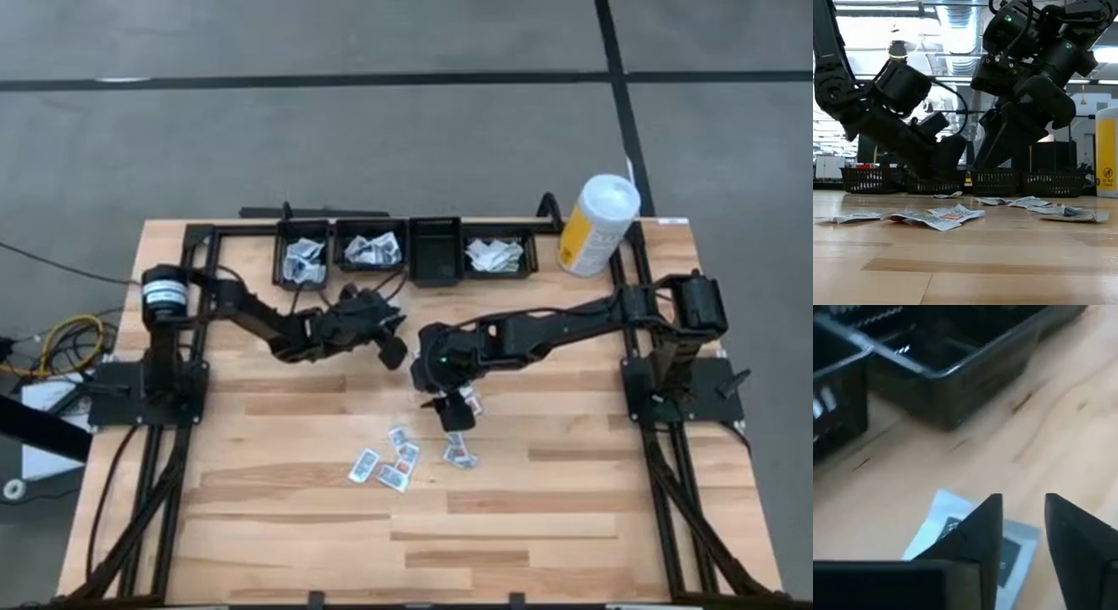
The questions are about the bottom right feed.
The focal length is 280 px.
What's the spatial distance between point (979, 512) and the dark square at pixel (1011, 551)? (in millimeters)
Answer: 49 millimeters.
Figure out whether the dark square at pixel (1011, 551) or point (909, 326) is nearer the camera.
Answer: The dark square at pixel (1011, 551).
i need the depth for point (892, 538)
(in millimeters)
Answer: 132 millimeters.
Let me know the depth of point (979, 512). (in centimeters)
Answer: 8.6 centimeters.
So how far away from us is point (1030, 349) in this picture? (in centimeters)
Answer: 19.1 centimeters.
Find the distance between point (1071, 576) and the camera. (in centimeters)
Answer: 7.5 centimeters.
